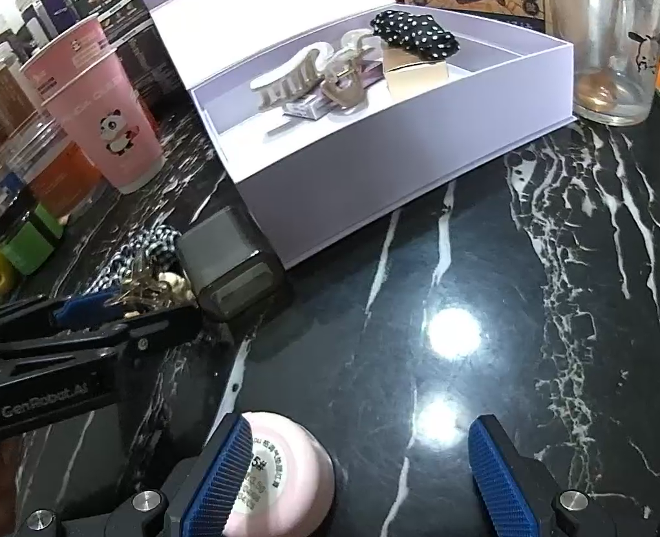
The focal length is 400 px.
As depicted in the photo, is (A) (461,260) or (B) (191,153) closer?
(A) (461,260)

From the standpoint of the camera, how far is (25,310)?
0.552ft

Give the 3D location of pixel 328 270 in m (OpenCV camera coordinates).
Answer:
(-0.001, 0.001, 0.201)

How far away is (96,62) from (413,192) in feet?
0.945

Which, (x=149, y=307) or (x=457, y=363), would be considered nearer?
(x=457, y=363)

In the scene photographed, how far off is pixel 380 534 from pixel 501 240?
0.140m

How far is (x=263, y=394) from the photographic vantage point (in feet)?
0.543

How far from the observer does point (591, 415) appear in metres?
0.113

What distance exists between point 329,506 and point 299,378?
5.8 centimetres

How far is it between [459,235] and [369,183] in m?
0.052

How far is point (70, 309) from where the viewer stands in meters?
0.187

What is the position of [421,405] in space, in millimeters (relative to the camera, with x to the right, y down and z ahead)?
(34, 51, 140)

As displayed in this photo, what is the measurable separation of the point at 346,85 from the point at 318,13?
11.8 centimetres

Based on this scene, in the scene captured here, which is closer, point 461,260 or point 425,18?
point 461,260

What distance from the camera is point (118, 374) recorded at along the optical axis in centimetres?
12.4

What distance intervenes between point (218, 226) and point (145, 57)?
16.02 inches

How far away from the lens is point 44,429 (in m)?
0.198

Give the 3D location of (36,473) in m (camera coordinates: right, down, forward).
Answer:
(-0.191, 0.121, 0.176)

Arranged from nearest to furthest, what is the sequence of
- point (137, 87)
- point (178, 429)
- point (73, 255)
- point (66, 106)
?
point (178, 429) → point (66, 106) → point (73, 255) → point (137, 87)

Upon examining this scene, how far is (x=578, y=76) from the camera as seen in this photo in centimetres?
20.5

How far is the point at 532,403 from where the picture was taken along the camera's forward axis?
12.5 centimetres

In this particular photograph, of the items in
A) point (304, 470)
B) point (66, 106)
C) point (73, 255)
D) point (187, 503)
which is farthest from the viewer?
point (73, 255)

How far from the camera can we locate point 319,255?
21.0 centimetres
